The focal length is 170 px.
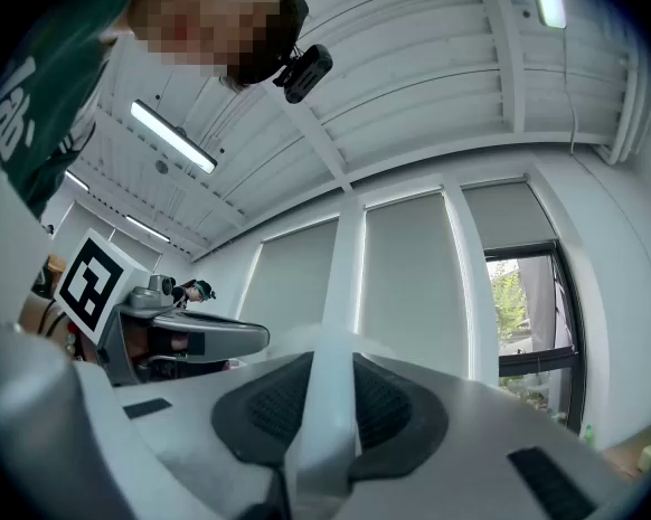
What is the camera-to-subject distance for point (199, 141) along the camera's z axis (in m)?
1.460

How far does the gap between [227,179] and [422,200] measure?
227.3cm

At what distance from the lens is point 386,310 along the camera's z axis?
112.6cm

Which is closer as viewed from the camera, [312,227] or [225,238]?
[312,227]

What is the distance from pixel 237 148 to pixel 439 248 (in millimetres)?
2154

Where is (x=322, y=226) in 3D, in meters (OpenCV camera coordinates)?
(-0.034, -0.386, 1.936)

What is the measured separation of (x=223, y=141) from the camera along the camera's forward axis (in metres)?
1.485

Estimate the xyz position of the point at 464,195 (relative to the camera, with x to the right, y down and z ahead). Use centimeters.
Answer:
(119.2, -57.7, 116.3)

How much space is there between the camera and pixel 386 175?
4.988ft

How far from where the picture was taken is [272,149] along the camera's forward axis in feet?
5.138

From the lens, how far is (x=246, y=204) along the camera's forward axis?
232.3 cm

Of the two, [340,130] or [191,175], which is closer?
[340,130]

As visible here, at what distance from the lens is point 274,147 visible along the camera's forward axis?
1.544 meters

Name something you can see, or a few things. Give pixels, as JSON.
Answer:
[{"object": "handle", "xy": [329, 424]}]

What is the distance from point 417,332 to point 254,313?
173.9 centimetres

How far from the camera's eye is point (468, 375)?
25.36 inches

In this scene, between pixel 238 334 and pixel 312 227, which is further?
pixel 312 227

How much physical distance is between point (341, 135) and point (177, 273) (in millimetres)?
5352
